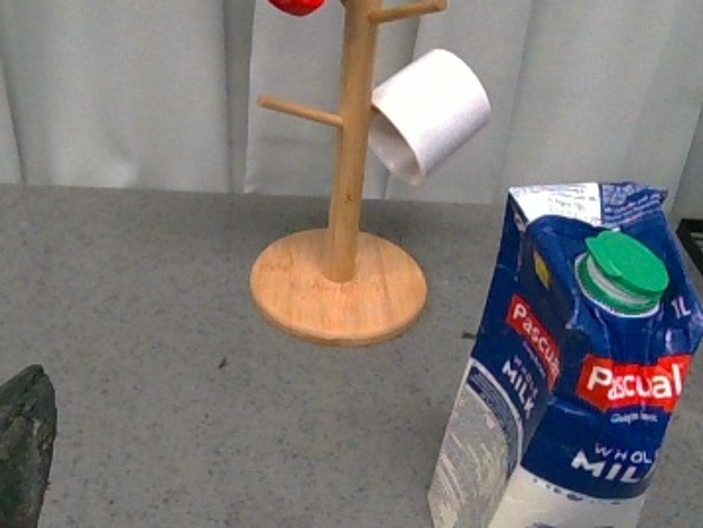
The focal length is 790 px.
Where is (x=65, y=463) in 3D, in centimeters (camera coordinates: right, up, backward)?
(-16.0, -11.2, -43.1)

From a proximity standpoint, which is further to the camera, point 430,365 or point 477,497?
point 430,365

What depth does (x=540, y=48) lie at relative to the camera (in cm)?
64.9

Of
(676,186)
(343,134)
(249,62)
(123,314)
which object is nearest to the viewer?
(343,134)

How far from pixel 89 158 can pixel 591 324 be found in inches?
20.40

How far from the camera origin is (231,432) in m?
0.466

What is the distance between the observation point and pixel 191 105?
25.53 inches

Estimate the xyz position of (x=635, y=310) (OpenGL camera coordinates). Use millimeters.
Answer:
(101, -17, -288)

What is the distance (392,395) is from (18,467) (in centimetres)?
42.9

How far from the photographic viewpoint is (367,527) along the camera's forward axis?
0.421 metres

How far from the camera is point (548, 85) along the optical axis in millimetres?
666

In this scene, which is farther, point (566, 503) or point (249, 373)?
point (249, 373)

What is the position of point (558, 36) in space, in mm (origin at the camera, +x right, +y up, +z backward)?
(166, 184, -642)

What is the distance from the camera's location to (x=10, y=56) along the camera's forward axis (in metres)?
0.628

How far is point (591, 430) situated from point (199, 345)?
30.0cm

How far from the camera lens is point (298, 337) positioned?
54.1cm

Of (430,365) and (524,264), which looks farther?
(430,365)

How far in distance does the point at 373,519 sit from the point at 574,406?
0.169 meters

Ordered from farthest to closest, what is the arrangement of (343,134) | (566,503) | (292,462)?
(343,134) > (292,462) > (566,503)

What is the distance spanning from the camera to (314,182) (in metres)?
0.698

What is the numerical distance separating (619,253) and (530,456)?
3.45 inches

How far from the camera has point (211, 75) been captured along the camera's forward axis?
0.635 metres

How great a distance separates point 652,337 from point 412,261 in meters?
0.328
